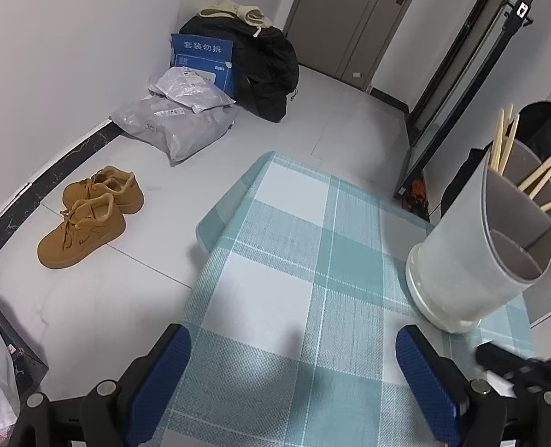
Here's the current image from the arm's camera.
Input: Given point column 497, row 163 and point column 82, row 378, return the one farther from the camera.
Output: point column 82, row 378
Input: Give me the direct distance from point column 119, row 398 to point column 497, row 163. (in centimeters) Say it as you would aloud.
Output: twenty-nine centimetres
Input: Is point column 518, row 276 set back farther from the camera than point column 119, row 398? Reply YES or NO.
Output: YES
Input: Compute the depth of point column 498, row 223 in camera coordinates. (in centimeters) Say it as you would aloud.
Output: twenty centimetres
